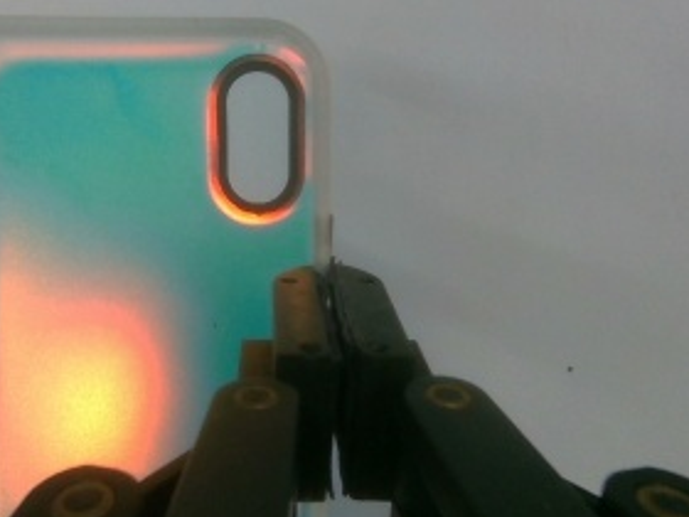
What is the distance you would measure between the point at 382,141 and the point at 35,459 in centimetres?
13.4

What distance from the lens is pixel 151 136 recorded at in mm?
84

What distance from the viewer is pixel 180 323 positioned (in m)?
0.089

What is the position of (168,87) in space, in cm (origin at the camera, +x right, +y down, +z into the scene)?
(-2.8, -2.8, 8.4)

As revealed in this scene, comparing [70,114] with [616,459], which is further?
[616,459]

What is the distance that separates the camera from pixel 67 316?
0.085 m

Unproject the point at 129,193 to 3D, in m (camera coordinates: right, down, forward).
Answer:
(-0.035, -0.011, 0.084)

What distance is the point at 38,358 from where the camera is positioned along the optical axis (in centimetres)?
8.4

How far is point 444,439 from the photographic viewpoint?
6.4cm

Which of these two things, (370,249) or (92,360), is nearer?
(92,360)

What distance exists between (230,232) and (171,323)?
0.019 meters

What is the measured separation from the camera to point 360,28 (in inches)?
7.26

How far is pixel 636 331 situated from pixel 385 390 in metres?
0.123

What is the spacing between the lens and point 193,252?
8.8cm

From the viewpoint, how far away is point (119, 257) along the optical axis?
0.085 meters

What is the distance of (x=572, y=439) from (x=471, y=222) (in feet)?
0.227

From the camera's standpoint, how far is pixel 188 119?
0.085m

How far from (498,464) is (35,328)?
0.240 feet

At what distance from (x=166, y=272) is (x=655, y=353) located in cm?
14.6

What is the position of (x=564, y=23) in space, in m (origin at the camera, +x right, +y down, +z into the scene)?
(0.071, -0.076, 0.186)

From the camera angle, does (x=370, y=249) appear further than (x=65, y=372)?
Yes
